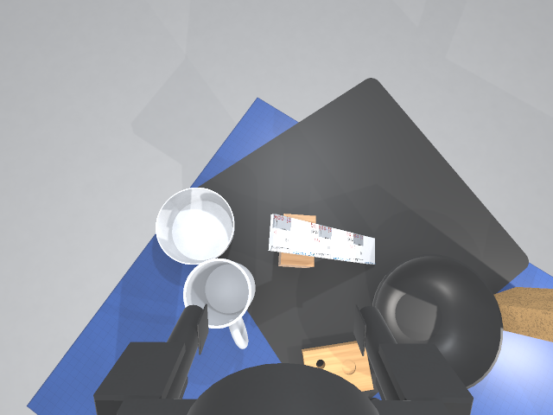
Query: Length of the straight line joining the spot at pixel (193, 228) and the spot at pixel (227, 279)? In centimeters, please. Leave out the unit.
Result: 9.4
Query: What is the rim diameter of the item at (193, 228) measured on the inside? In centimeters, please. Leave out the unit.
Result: 10.5
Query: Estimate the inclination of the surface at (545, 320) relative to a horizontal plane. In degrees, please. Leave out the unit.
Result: 90
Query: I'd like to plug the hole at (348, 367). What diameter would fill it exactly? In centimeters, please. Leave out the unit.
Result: 2.0
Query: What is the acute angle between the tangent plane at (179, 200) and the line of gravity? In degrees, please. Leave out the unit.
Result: 7
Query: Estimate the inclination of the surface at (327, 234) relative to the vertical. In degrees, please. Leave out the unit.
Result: 49
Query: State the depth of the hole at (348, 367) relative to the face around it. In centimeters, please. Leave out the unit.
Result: 0.3
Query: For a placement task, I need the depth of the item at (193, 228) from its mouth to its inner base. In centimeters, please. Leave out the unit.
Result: 4.8
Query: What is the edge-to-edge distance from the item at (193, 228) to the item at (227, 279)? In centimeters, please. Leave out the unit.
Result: 0.5
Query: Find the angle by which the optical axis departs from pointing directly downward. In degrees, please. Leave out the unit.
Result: 12
